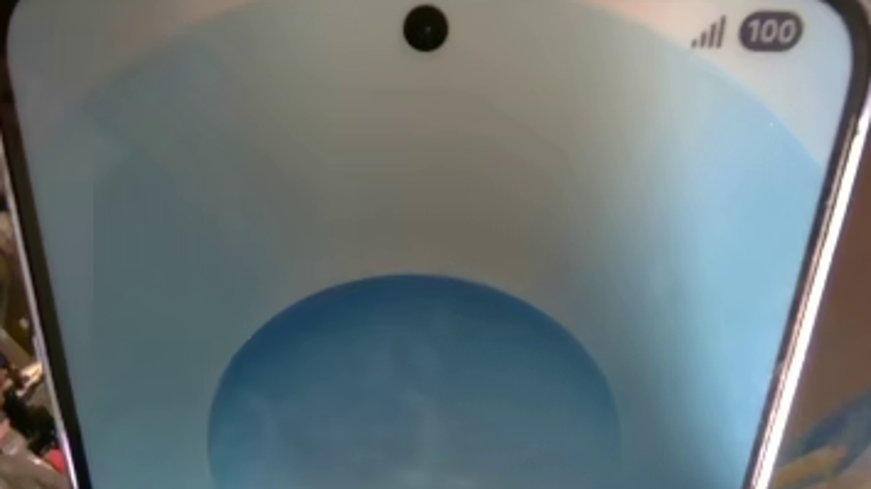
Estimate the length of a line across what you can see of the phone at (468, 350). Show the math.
True span: about 7.2 cm
Edges: (43, 350), (800, 350)
Span in pixels = 800 - 43 = 757 px
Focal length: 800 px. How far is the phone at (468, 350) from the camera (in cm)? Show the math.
Depth = focal length * true span / span in pixels = 800 * 7.2 / 757 = 7.6 cm
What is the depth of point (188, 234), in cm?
7.3
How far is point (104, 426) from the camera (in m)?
0.080
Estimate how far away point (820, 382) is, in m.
0.938
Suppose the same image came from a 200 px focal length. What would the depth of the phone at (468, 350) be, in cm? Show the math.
Depth = focal length * true span / span in pixels = 200 * 7.2 / 757 = 1.9 cm
